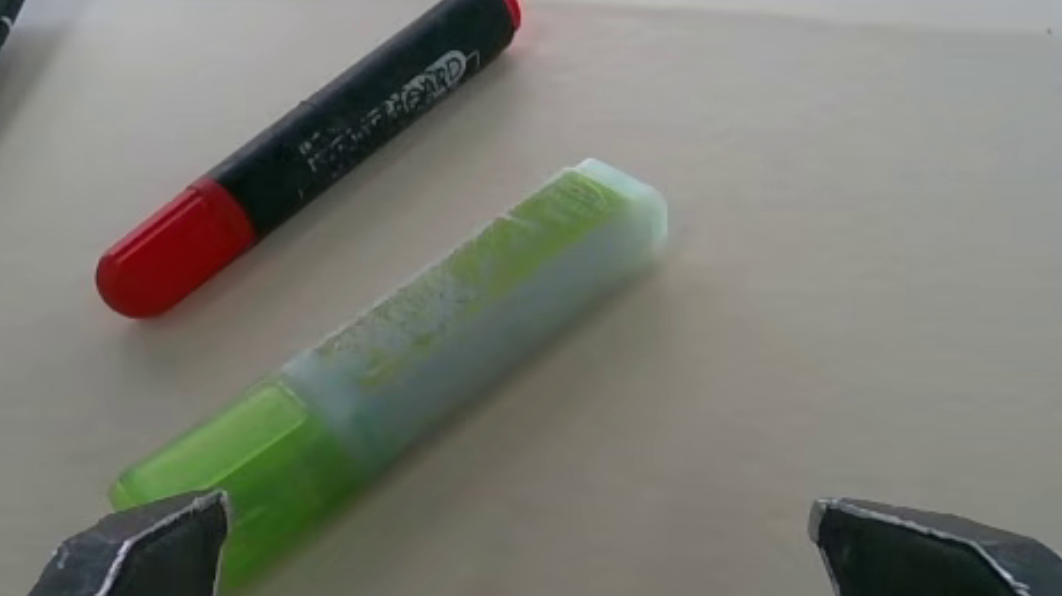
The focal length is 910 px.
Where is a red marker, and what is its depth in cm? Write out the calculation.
Pixel: (228, 209)
Opposite edges: (286, 116), (335, 182)
Size in pixels = sqrt((335 - 286)**2 + (182 - 116)**2) = 82 px
Real size ~ 1.8 cm
Distance = focal length * real size / size in pixels = 910 * 1.8 / 82 = 20.0 cm
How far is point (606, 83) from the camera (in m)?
0.205
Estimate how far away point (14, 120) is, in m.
0.258
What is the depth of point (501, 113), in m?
0.208
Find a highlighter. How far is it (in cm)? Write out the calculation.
Pixel: (299, 443)
Opposite edges: (362, 313), (439, 425)
Size in pixels = sqrt((439 - 362)**2 + (425 - 313)**2) = 136 px
Real size ~ 2.4 cm
Distance = focal length * real size / size in pixels = 910 * 2.4 / 136 = 16.1 cm
